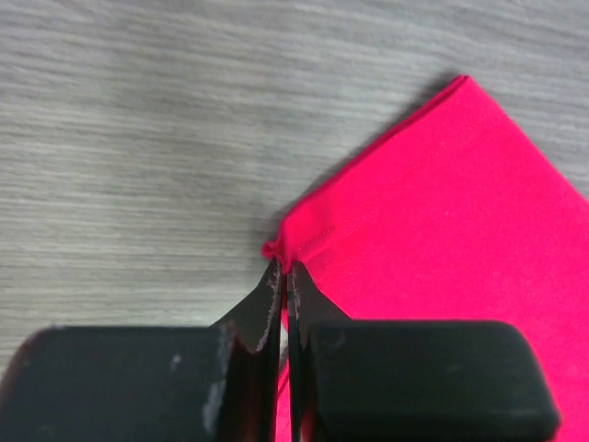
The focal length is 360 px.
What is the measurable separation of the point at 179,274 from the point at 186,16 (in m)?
0.093

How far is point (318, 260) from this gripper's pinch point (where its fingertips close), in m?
0.014

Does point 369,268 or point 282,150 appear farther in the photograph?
point 369,268

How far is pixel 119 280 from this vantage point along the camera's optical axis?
0.467 ft

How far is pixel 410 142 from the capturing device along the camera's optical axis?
0.141m

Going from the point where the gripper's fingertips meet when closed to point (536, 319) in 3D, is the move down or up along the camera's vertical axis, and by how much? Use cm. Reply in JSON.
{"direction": "down", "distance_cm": 3.2}

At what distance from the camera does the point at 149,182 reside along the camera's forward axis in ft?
0.429

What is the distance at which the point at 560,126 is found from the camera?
153 millimetres

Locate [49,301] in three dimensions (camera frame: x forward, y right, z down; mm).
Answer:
(140, -97, 31)

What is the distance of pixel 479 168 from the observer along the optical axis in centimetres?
15.0

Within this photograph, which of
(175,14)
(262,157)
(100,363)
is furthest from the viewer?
(262,157)

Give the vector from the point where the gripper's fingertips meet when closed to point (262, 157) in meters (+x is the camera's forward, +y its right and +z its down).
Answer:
(-0.014, -0.009, -0.043)

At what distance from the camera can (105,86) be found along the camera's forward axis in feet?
0.383

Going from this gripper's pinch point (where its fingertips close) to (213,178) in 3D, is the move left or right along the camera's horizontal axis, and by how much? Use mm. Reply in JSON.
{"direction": "left", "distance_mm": 27}

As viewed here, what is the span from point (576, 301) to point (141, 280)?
214 mm

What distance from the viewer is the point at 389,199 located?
14.8 cm

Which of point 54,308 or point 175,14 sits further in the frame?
point 54,308

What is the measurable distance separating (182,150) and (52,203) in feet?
0.163

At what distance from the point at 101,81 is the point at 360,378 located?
4.89 inches

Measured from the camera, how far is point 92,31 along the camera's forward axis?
0.111 metres

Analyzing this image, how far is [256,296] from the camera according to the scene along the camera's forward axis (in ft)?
0.331

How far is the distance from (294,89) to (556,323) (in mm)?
183

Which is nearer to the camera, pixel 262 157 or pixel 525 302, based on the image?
pixel 262 157

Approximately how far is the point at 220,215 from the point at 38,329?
8.7 centimetres

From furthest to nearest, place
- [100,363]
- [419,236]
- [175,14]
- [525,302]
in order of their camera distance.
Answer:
[525,302]
[419,236]
[175,14]
[100,363]

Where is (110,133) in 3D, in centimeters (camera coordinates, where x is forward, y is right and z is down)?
(12.2, -6.3, -3.0)

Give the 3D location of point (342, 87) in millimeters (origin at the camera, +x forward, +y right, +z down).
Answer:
(131, 17, -49)
